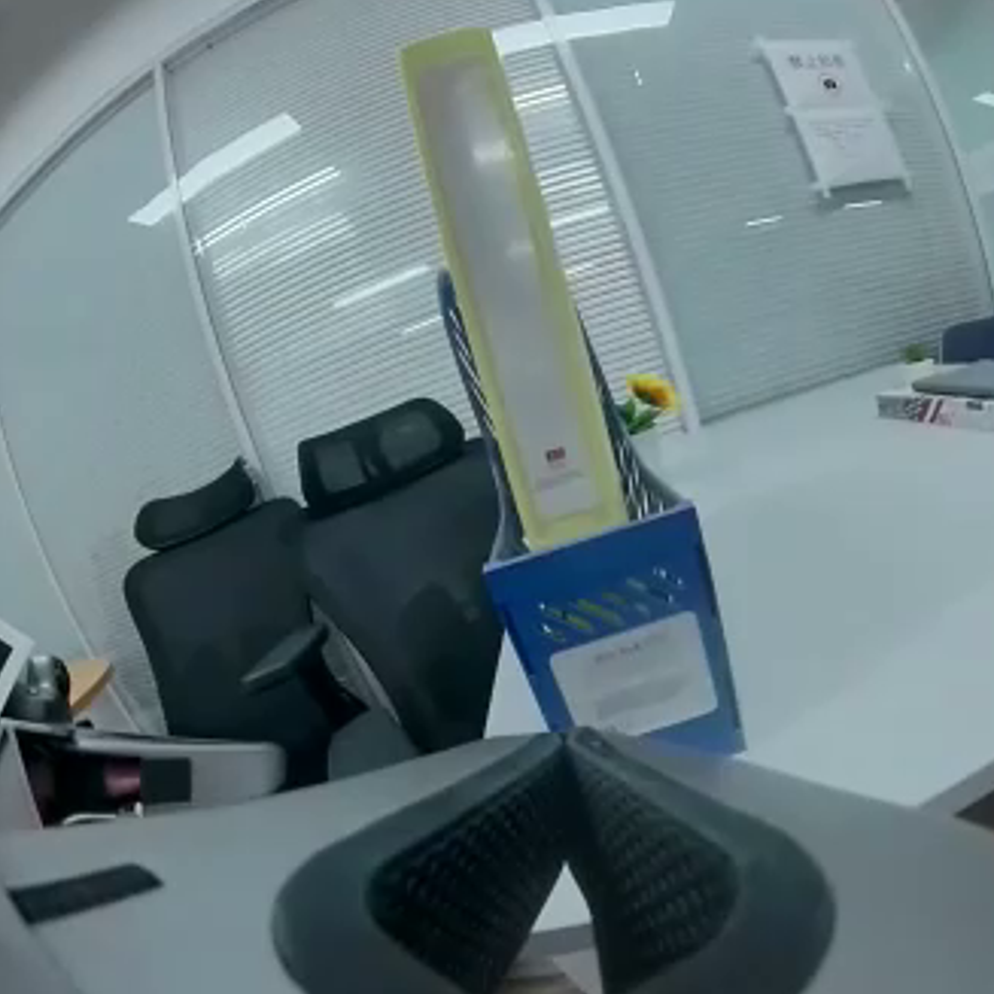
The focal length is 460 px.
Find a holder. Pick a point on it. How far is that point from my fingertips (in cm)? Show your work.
Where the fingertips would meet: at (534, 723), depth ≈ 10.7 cm
Holder: at (615, 633), depth ≈ 17.3 cm
Forward = object depth - fingertip depth = 17.3 - 10.7 = 6.6 cm
Right of the fingertips ≈ 2.7 cm
Down from the fingertips ≈ -0.4 cm
Straight-line distance = sqrt(forward^2 + right^2 + down^2) = sqrt(6.6^2 + 2.7^2 + (-0.4)^2) = 7.1 cm
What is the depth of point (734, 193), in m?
0.939
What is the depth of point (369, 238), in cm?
93.0
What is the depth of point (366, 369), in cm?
100.1
